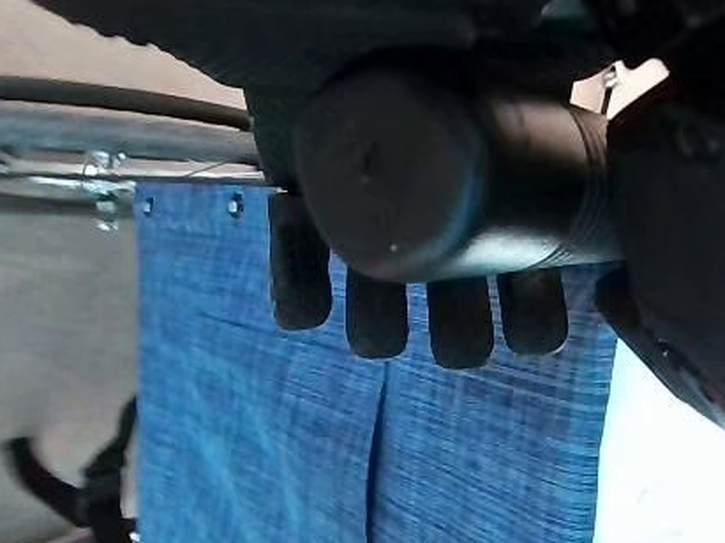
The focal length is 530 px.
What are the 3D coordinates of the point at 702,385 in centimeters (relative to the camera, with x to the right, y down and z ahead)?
(5.0, 1.7, 7.4)

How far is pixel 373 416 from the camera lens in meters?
0.270

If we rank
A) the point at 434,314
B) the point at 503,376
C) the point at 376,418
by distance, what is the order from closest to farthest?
1. the point at 434,314
2. the point at 503,376
3. the point at 376,418

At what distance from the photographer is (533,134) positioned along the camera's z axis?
75 millimetres

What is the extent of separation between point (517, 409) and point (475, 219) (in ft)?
0.532

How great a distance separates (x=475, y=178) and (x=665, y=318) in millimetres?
36

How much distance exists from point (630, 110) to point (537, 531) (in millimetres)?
189

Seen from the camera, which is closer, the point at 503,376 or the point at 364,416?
the point at 503,376

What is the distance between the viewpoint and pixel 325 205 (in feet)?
0.273

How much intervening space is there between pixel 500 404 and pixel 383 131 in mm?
171

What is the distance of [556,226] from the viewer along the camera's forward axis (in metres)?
0.081

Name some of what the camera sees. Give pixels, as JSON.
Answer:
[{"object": "blue backrest", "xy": [367, 499]}]

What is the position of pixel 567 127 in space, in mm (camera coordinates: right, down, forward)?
(32, -22, 80)

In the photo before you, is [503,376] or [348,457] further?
[348,457]

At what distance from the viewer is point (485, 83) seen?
7.3 cm

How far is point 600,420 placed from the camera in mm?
194

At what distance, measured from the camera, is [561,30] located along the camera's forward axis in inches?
2.57

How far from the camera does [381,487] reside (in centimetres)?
26.7
